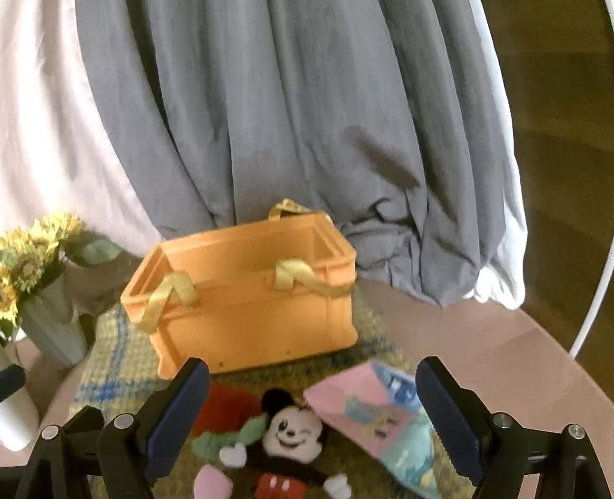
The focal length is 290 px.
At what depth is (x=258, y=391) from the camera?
0.331m

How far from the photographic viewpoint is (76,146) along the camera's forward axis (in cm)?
41.0

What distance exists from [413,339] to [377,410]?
185 mm

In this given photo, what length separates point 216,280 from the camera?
0.315m

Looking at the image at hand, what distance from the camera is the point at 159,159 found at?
0.426 m

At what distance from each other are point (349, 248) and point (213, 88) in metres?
0.346

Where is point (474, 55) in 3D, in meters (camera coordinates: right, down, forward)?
(0.233, -0.285, 0.300)

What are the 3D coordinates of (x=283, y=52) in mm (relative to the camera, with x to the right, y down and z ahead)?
(-39, -326, 404)

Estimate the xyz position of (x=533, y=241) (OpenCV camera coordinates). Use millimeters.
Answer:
(369, -23, 377)

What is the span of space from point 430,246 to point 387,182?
0.451 feet

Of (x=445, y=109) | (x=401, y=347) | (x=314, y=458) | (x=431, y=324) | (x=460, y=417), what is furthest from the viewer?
(x=431, y=324)

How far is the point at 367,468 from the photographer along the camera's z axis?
22.5cm

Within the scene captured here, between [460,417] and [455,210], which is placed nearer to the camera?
[460,417]

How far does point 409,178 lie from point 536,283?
282mm

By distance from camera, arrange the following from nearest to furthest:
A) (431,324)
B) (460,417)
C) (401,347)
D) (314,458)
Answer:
(460,417) < (314,458) < (401,347) < (431,324)

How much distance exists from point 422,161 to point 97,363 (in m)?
0.637

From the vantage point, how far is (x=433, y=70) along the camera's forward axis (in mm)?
318

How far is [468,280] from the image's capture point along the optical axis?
1.408 ft

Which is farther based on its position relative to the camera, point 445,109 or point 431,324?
point 431,324

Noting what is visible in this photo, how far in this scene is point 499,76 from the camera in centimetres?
34.3

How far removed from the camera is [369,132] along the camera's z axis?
16.39 inches

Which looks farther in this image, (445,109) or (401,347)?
(401,347)

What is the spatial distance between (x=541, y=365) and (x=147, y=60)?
0.770 meters
